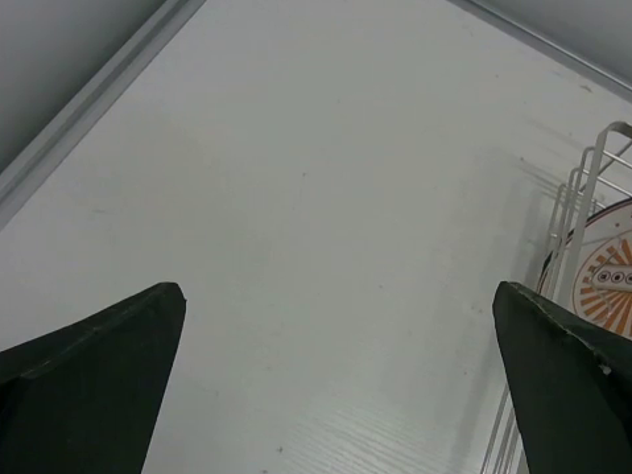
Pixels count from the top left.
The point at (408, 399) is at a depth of 40.7 centimeters.
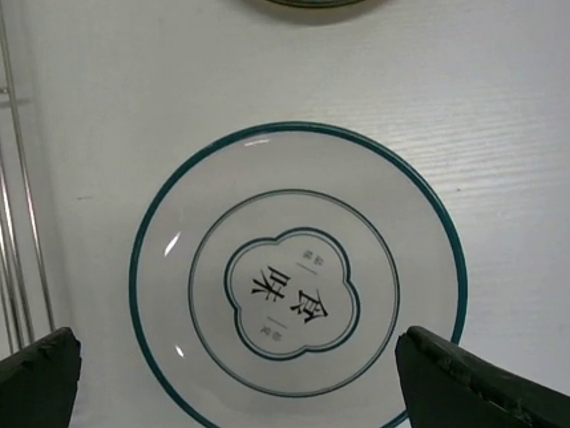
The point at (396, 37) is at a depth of 29.2 centimeters.
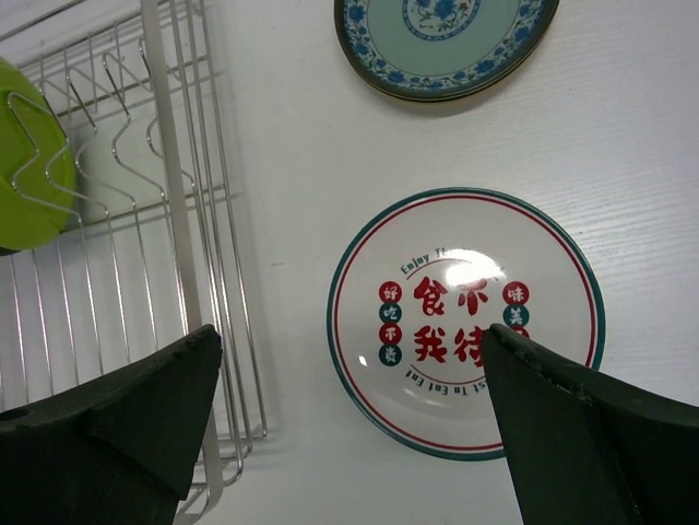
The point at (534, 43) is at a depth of 26.5 centimeters.
